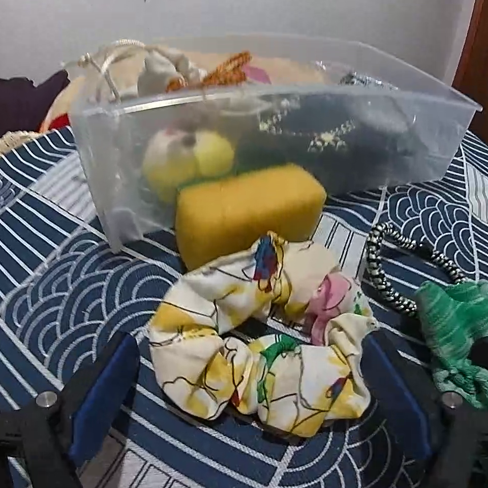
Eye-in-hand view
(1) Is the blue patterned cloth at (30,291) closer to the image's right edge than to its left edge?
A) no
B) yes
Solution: A
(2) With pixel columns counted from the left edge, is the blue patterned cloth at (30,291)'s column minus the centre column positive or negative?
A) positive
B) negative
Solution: B
